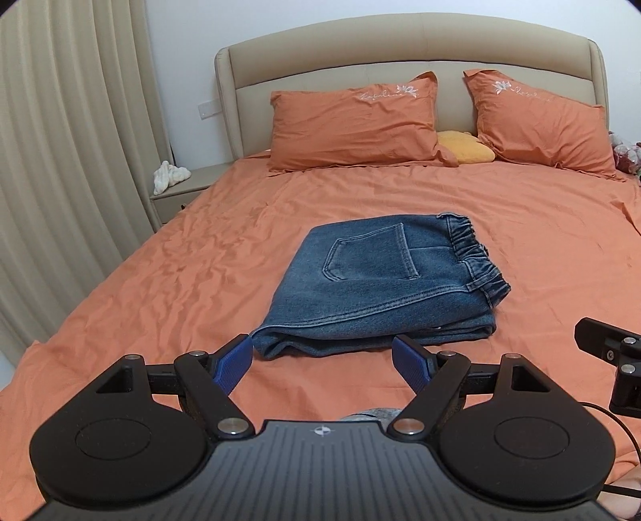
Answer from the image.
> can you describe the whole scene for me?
a bed with orange sheets and matching pillows stands against a pale wall, with folded jeans in the middle of it. there's a beige curtain and a small nightstand with a white crumpled thing on top to the left. a dark gripper with blue-tinted tips reaches in from the bottom.
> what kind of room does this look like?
it looks like a bedroom.
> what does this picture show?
a folded pair of blue denim pants lying on a bed, with a dark gripper in the foreground.
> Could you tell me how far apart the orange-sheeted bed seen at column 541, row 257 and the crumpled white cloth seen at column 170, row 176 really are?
162.3 centimetres
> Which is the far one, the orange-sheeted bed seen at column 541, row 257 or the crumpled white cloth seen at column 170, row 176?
The crumpled white cloth
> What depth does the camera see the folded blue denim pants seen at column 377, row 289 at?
37.0 centimetres
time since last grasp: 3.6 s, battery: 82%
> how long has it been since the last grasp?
it's been 3.6 s since the last grasp.
